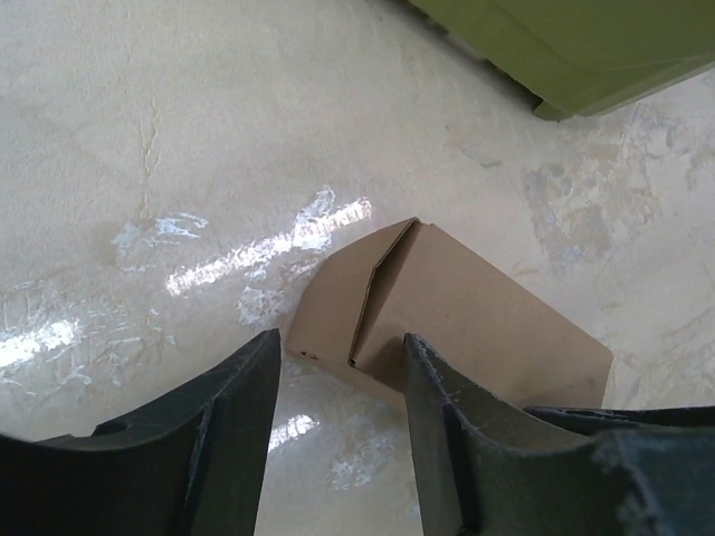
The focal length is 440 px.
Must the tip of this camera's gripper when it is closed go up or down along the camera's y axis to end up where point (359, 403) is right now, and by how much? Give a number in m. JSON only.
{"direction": "down", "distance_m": 0.051}

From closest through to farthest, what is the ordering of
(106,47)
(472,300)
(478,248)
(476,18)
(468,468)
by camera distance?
(468,468), (472,300), (106,47), (476,18), (478,248)

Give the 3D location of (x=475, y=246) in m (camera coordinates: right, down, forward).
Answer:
(0.074, -0.017, 0.292)

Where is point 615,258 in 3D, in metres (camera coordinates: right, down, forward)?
(0.198, -0.010, 0.342)

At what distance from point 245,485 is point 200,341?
13.1 cm

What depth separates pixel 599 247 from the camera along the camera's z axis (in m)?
0.34

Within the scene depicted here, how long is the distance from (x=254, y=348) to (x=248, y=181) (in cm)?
13.8

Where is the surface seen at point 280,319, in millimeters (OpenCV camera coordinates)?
(-46, 26, 238)

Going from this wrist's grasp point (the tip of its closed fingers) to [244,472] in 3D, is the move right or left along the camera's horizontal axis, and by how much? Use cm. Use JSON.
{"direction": "left", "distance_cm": 2.0}

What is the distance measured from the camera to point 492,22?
254 mm

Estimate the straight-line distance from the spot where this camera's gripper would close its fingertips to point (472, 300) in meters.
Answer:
0.05

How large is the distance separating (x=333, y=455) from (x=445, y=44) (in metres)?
0.28

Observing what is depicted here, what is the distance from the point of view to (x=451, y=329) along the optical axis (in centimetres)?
16.1

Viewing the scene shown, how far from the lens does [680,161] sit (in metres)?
0.39

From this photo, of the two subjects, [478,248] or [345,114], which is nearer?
[345,114]

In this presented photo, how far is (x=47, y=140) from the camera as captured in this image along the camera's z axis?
0.672 feet

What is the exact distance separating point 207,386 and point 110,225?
0.15 m

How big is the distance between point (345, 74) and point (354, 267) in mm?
148

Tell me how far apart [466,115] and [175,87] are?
185 millimetres

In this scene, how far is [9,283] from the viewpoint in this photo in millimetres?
193

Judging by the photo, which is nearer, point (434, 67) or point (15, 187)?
point (15, 187)

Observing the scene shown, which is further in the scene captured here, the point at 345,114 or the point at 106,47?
the point at 345,114

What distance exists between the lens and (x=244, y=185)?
238 millimetres

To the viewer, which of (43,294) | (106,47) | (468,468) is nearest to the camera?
(468,468)

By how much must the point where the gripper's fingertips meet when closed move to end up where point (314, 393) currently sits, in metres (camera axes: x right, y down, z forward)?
(-0.020, 0.043, 0.092)

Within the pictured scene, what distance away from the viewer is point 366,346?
14.9cm

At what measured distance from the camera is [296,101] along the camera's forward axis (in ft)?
0.84
